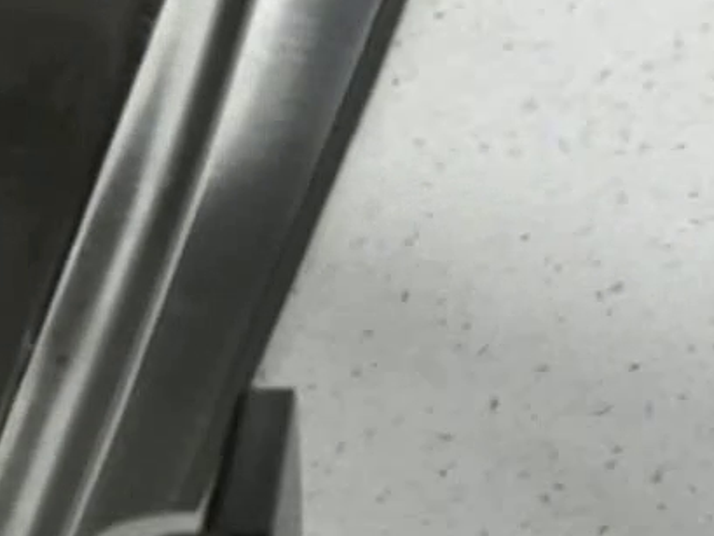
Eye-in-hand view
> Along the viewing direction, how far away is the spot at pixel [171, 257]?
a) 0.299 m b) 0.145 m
a
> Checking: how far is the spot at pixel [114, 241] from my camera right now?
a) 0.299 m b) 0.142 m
a
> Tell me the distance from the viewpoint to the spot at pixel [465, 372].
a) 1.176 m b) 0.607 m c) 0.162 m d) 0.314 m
d
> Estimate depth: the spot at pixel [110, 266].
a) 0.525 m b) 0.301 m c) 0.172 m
b
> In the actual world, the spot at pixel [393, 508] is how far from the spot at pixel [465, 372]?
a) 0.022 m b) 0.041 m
b
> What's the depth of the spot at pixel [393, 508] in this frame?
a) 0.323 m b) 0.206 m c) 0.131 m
a
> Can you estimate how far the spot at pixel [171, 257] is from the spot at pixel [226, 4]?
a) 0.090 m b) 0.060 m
b
